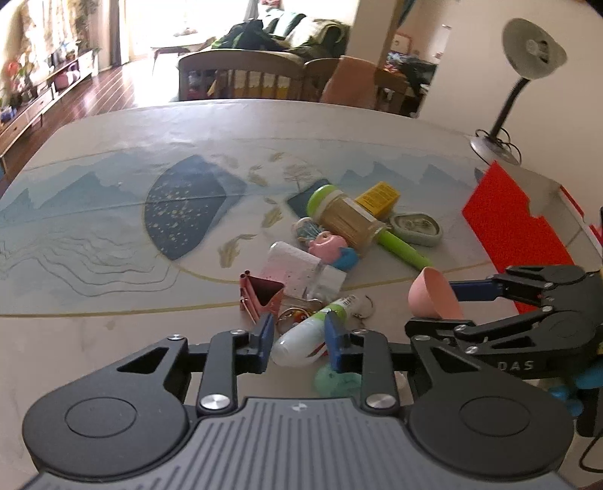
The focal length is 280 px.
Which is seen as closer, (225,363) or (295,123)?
(225,363)

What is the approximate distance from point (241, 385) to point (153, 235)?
177 millimetres

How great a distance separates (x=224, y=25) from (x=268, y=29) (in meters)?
1.253

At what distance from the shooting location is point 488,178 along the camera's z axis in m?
0.333

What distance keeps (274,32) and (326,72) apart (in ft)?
7.941

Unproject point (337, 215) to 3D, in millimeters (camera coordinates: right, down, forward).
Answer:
(38, -37, 282)

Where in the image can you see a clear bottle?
(302, 272)

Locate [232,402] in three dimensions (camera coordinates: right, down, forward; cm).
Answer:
(-1.6, 3.7, 6.1)

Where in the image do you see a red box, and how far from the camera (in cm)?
[517, 234], 29.0 cm

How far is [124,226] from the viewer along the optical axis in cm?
27.0

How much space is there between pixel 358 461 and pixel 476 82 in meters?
1.219

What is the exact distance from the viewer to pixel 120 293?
221mm

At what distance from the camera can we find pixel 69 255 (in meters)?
0.231

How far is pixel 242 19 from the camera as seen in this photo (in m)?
3.144

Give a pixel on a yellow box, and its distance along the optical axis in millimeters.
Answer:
[378, 198], 323 millimeters

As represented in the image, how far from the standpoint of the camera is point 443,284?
8.03 inches

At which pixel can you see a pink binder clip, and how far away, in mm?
(262, 297), 202 mm

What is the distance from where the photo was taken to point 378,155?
45.7cm

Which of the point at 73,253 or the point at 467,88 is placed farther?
the point at 467,88

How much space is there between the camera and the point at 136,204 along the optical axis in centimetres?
29.3

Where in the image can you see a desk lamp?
(524, 75)

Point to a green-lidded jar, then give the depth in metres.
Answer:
(347, 218), 0.278 metres

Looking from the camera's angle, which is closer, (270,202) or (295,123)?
(270,202)
